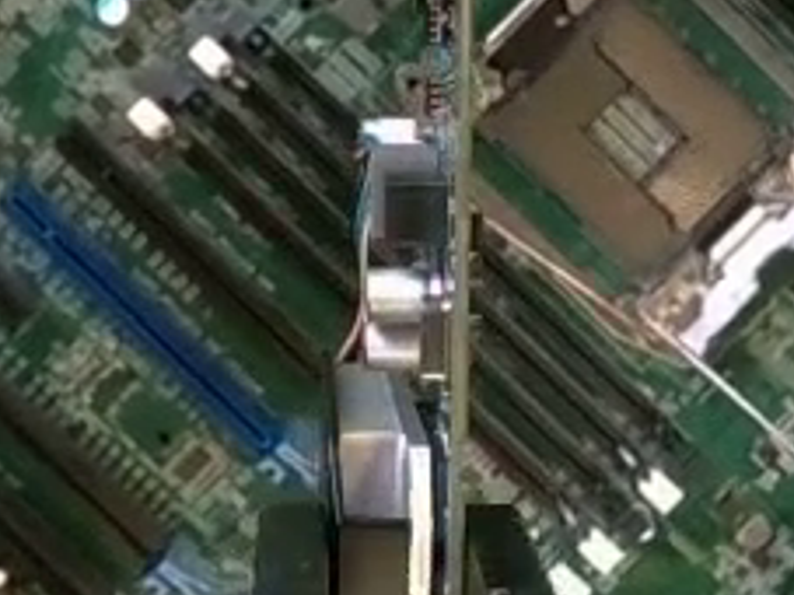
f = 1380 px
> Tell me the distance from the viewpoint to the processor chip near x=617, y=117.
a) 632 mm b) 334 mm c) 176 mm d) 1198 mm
b
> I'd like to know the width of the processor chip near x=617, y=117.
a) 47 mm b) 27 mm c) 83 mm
a
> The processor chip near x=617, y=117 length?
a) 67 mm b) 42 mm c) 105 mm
a
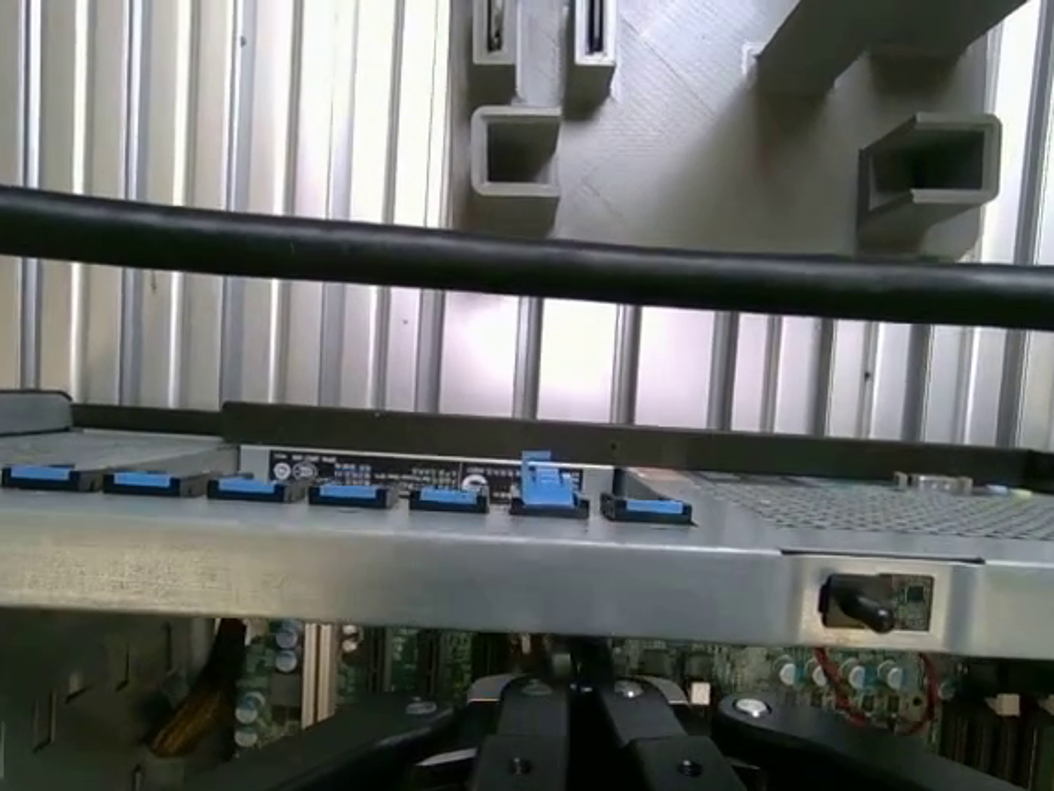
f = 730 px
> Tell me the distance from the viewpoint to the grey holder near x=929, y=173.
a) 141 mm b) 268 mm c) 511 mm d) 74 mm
b
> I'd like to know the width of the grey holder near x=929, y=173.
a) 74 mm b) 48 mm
b
